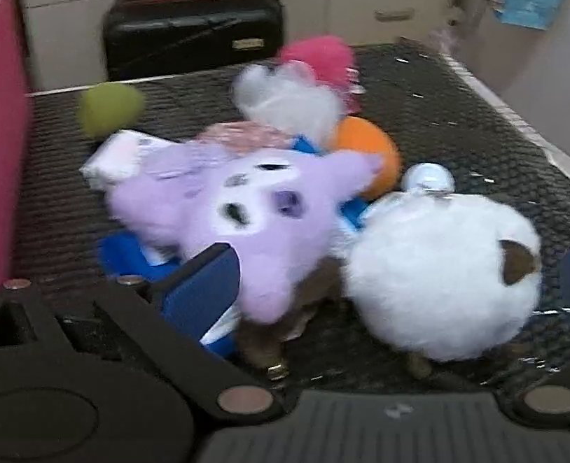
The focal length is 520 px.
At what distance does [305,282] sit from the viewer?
0.714ft

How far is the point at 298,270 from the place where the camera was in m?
0.201

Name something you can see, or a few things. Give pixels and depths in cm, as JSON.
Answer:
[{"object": "lilac plush toy", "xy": [249, 220], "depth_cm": 20.5}]

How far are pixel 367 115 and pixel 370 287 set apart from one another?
0.207m

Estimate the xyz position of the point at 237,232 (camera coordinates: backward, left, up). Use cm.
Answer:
(-20.2, 1.9, -0.1)

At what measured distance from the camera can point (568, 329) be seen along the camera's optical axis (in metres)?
0.233

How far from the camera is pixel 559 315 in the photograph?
240 millimetres

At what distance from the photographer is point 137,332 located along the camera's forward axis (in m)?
0.086

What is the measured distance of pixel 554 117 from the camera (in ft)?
2.950

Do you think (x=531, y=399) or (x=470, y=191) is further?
(x=470, y=191)

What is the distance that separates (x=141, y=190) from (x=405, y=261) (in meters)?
0.115

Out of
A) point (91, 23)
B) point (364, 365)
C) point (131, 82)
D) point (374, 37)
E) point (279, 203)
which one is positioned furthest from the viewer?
point (374, 37)

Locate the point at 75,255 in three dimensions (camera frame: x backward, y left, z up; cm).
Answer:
(-28.0, 11.9, -1.8)

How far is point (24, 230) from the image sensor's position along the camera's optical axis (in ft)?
0.959

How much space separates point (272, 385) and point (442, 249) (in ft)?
0.313

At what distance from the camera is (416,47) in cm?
45.5

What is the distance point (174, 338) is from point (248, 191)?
0.133 m

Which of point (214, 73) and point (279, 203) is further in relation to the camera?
point (214, 73)
